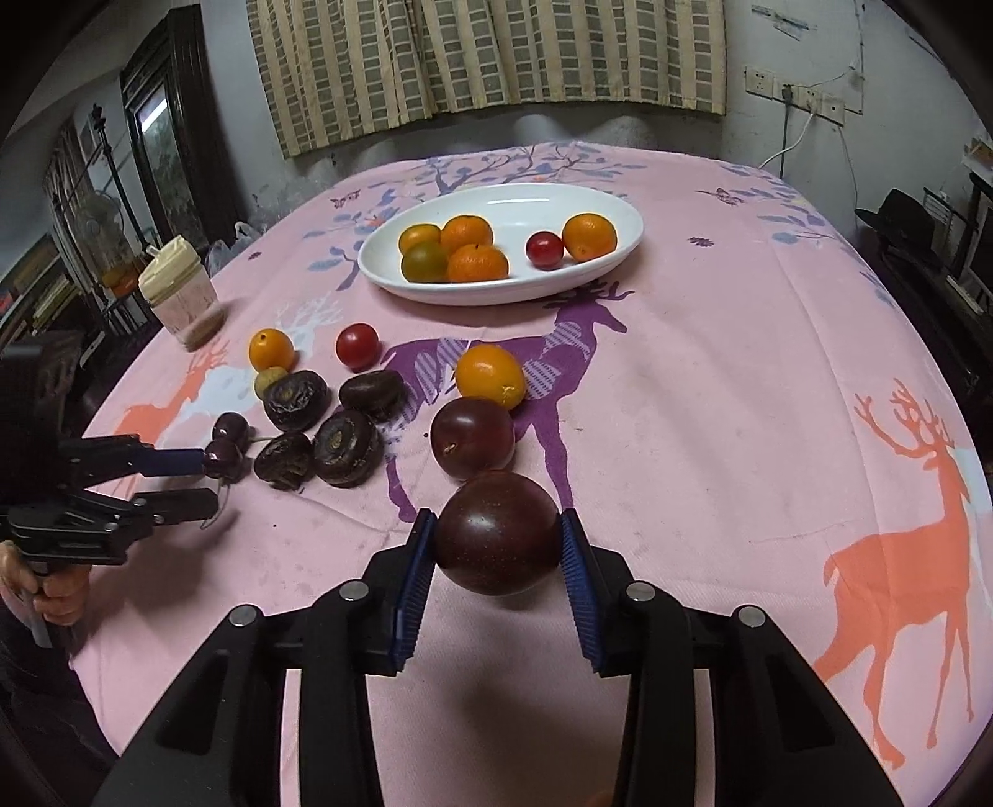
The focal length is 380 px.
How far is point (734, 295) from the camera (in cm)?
24.2
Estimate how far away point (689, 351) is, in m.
0.213
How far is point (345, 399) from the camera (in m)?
0.207
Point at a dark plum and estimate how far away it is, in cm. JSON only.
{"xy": [496, 539], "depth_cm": 10.0}
